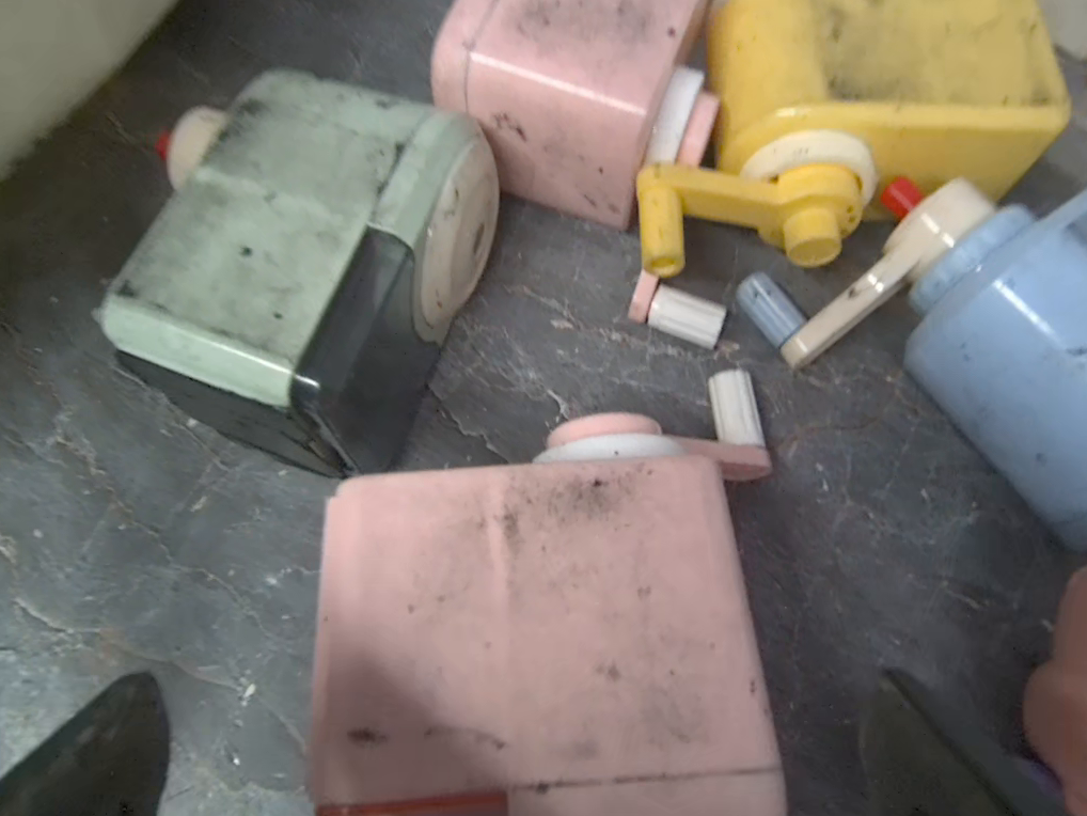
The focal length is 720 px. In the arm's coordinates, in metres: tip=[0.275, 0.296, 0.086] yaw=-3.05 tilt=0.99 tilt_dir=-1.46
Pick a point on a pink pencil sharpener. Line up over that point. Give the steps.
Pink pencil sharpener: at (546, 739)
Spot straight below the gripper: (527, 744)
Offset right in the image ≈ 0.003 m
Offset up in the image ≈ 0.001 m
Image right, in the arm's axes = (cos(yaw), sin(yaw)) = (cos(-3.05), sin(-3.05)) = (-0.996, -0.091)
Image up, in the arm's axes = (-sin(yaw), cos(yaw)) = (0.091, -0.996)
Move = offset right · image right + offset up · image up = 0.003 · (-0.996, -0.091) + 0.001 · (0.091, -0.996) = (-0.003, -0.001) m
Target = tip + move = (0.275, 0.296) + (-0.003, -0.001) = (0.272, 0.295) m
Distance to move = √((-0.003)² + (-0.001)²) = 0.003 m
Lined up to begin with (within 0.02 m)? 0.003 < 0.02, so yes
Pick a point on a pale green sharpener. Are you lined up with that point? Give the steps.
Pale green sharpener: at (296, 281)
Spot straight below the gripper: (527, 744)
Offset right in the image ≈ -0.049 m
Offset up in the image ≈ 0.079 m
Image right, in the arm's axes = (cos(yaw), sin(yaw)) = (cos(-3.05), sin(-3.05)) = (-0.996, -0.091)
Image up, in the arm's axes = (-sin(yaw), cos(yaw)) = (0.091, -0.996)
Move = offset right · image right + offset up · image up = -0.049 · (-0.996, -0.091) + 0.079 · (0.091, -0.996) = (0.056, -0.074) m
Target = tip + move = (0.275, 0.296) + (0.056, -0.074) = (0.331, 0.222) m
Distance to move = √(0.056² + (-0.074)²) = 0.093 m
Lined up (within 0.02 m)? 0.093 ≥ 0.02, so no
